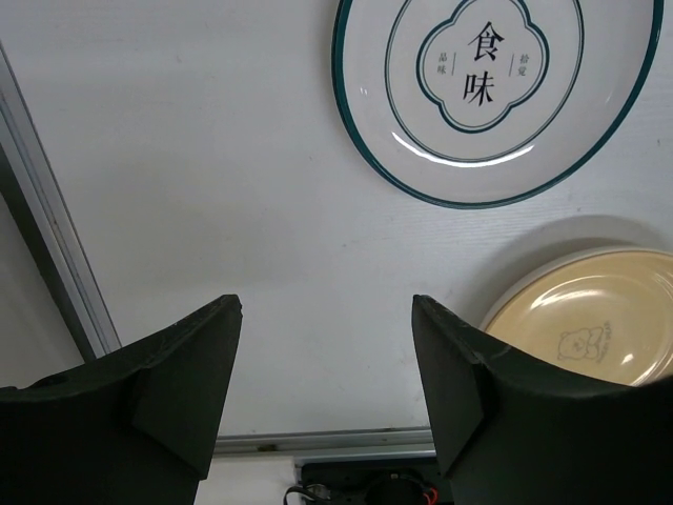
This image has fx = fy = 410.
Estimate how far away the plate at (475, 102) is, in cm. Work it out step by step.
Physical span: about 18.6 cm
Edge pixels: (338, 103), (632, 103)
Span in the image = 632 - 338 = 294 px
Distance from the camera = focal length * physical span / span in the image = 410 * 18.6 / 294 = 25.9 cm
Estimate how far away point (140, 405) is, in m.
0.08
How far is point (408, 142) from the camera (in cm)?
26.9
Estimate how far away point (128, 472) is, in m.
0.07
